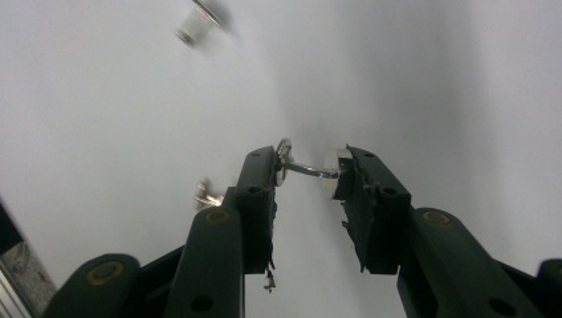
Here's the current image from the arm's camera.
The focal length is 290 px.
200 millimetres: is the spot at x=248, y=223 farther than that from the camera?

No

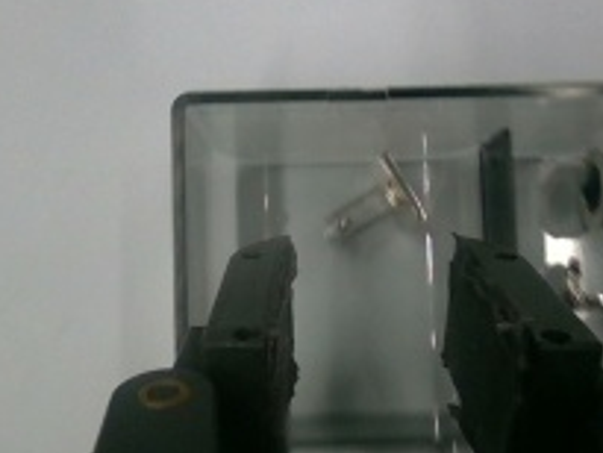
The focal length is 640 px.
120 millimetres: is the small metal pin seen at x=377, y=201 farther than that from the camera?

Yes

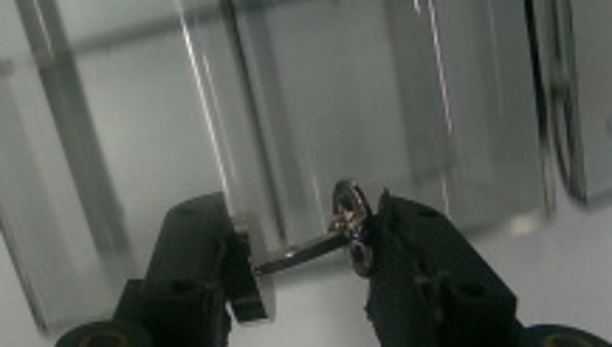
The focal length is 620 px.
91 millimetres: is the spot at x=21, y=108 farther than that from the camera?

Yes

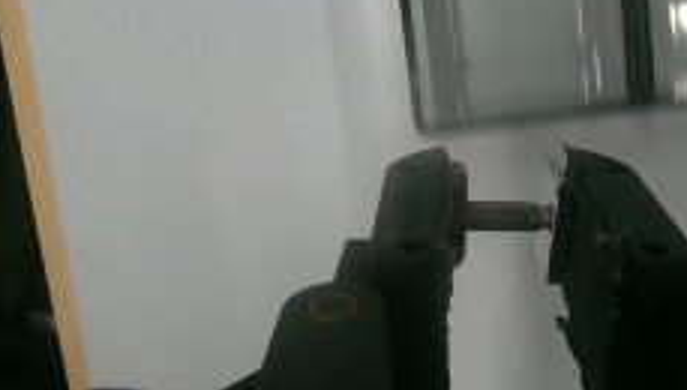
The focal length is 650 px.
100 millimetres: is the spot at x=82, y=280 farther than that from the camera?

Yes

